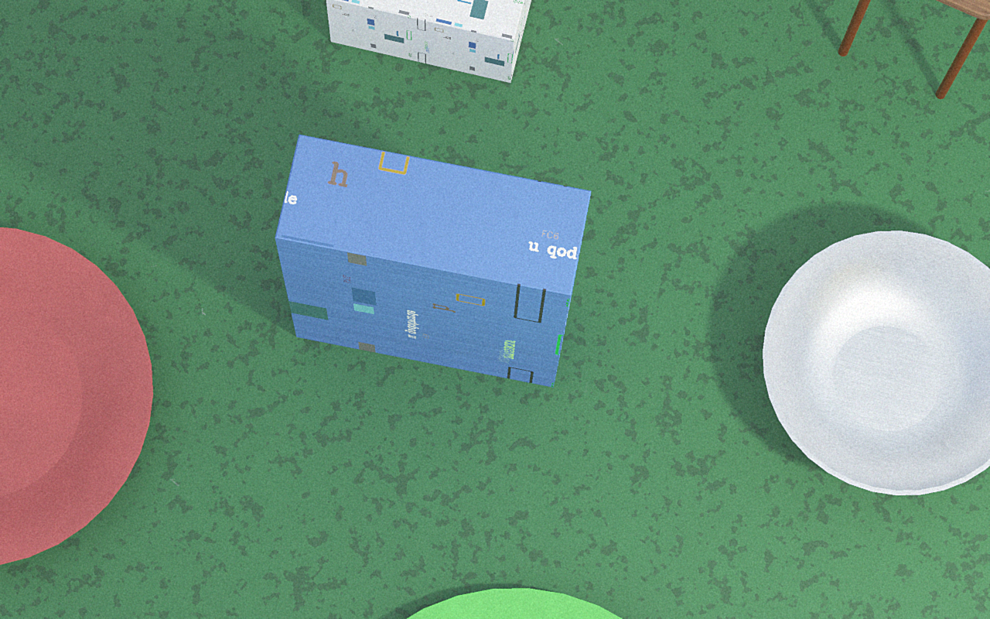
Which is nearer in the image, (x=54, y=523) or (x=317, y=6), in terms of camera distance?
(x=54, y=523)

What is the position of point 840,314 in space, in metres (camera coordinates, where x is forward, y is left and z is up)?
(1.623, -0.227, -0.003)

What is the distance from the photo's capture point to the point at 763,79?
5.495ft

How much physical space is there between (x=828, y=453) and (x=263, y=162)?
421 mm

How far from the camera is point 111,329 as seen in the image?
63.03 inches

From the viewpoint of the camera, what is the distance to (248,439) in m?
1.600

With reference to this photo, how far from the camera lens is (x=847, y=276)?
1.615m

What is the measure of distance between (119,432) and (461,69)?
33.6 centimetres

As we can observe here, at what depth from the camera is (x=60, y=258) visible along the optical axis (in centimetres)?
160.9

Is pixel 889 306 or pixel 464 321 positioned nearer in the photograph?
pixel 464 321

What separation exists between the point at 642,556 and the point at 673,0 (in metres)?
0.385

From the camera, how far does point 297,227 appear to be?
140.8 centimetres

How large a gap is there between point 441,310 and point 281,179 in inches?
8.45

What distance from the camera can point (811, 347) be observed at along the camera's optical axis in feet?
5.302

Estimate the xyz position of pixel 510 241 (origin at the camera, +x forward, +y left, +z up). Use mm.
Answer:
(1409, -9, 39)

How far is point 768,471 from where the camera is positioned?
63.08 inches
